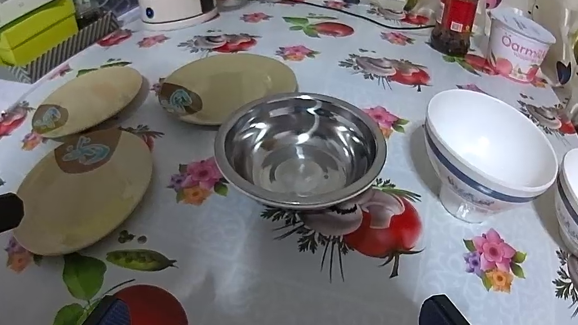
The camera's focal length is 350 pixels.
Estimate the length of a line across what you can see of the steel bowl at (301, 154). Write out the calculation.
Actual size ≈ 12.6 cm
Edges: (214, 152), (386, 152)
Size in the image = 386 − 214 = 172 px
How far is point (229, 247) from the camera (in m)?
0.24
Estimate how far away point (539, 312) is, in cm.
18.8
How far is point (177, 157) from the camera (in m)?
0.31
